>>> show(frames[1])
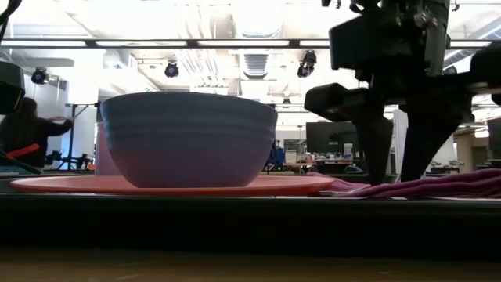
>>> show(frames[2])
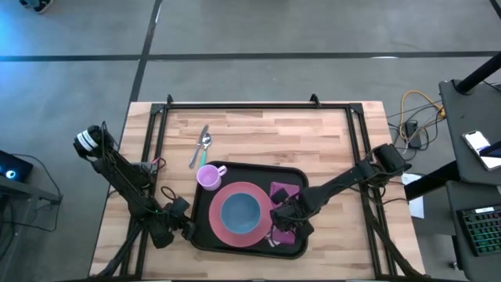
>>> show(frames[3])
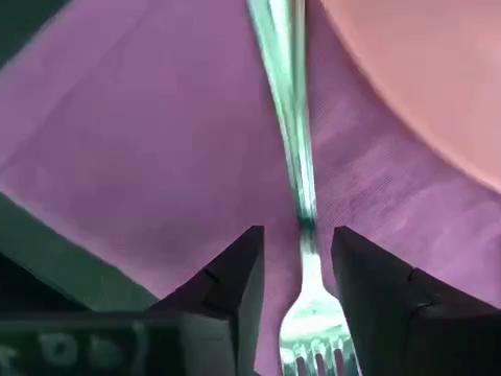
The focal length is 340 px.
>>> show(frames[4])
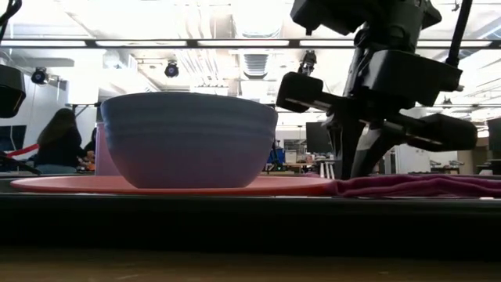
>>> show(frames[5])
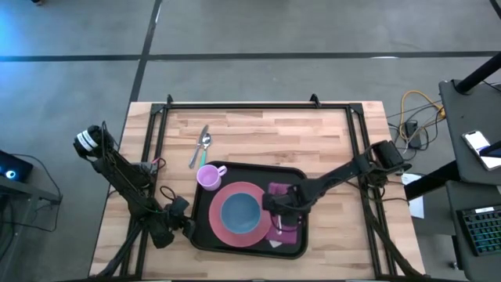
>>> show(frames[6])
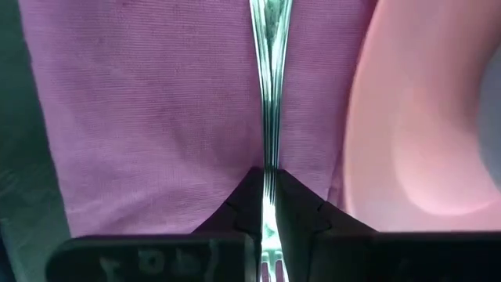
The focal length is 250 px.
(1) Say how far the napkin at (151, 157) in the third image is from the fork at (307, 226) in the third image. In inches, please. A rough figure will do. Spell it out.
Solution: two inches
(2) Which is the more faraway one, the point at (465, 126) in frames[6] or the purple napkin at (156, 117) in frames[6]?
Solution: the point at (465, 126) in frames[6]
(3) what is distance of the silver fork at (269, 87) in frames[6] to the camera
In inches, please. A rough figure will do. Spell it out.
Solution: four inches
